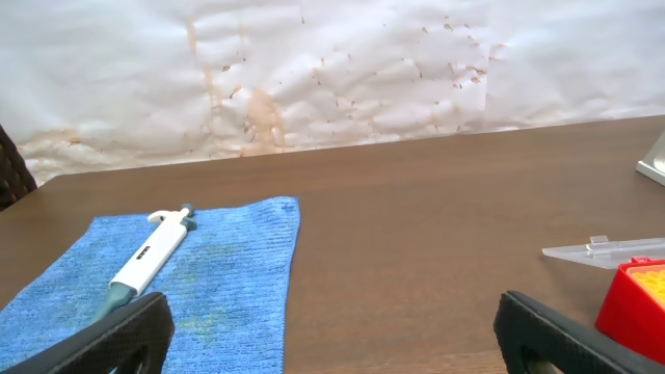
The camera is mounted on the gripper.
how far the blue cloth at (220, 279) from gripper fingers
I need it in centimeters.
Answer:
27.9 centimeters
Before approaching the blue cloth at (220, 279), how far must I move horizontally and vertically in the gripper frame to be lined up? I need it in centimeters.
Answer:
left 12.0 centimeters, then down 16.5 centimeters
